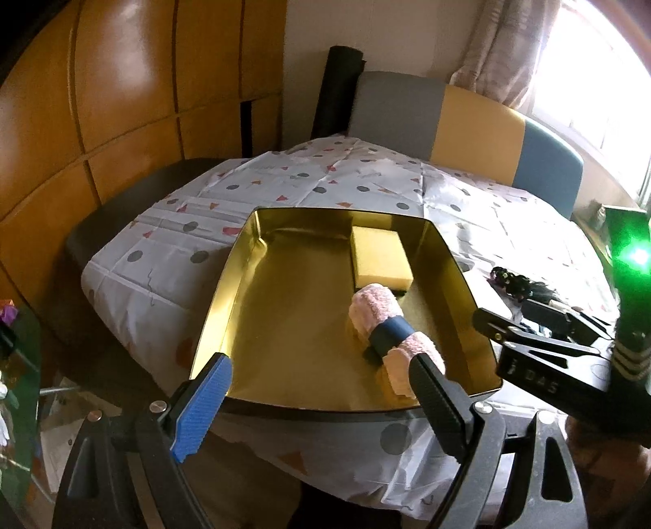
What distance is pixel (155, 213) from the camera at (cm)? Round it. Digits only. 44
Estimate depth: pixel (375, 116). (in cm) Round it. Digits only. 88
Relative to pixel (477, 296), how far back does pixel (420, 91) sit (cm)? Round it. Digits only. 45
Which is farther away in this picture, pixel (461, 246) or pixel (265, 374)? pixel (461, 246)
what depth is pixel (225, 312) at
(in cm) Round it. Digits only. 26
Determine the distance from pixel (225, 312) to pixel (375, 116). (in cm) Round it. Digits only. 102
How much distance lies between pixel (461, 246) and pixel (155, 213), point to point (cm)? Round it. Digits only. 62
What distance separates pixel (265, 374) from pixel (420, 91) (cm)? Round it. Digits only. 113
